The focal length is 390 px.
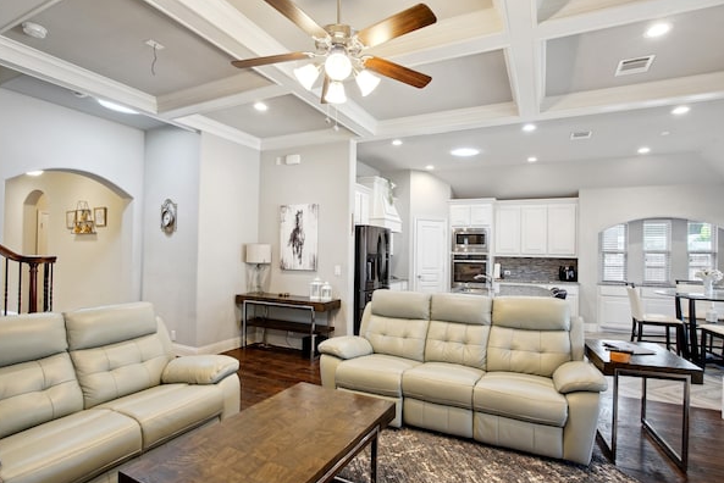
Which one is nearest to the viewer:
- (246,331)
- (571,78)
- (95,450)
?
(95,450)

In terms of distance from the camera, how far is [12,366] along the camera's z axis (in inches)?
86.2

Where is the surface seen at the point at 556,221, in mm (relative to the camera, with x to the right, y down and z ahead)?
(3802, -394, 7430)

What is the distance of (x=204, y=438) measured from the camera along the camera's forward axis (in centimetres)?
190

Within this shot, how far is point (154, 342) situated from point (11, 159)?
2.97 meters

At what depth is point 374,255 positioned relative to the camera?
18.5ft

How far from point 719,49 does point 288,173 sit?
4.78 metres

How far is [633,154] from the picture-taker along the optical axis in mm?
5889

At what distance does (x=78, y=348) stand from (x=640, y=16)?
4142 millimetres

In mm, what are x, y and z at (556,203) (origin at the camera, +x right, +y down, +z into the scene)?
(3810, -753, 7453)

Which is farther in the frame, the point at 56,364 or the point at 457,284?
the point at 457,284

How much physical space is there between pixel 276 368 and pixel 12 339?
2.71 meters

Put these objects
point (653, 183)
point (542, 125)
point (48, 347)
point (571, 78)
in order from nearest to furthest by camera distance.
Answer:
point (48, 347) < point (571, 78) < point (542, 125) < point (653, 183)

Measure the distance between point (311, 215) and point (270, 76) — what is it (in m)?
2.35

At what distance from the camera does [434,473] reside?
2392mm

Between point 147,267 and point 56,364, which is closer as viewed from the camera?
point 56,364

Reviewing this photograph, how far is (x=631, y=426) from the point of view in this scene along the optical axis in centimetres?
306

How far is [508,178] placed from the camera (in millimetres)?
7286

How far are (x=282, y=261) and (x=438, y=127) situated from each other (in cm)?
286

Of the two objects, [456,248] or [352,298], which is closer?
[352,298]

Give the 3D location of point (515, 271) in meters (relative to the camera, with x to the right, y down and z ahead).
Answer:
(3.24, 0.63, 8.00)

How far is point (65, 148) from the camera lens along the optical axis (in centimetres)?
464

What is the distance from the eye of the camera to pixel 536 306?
3174 millimetres
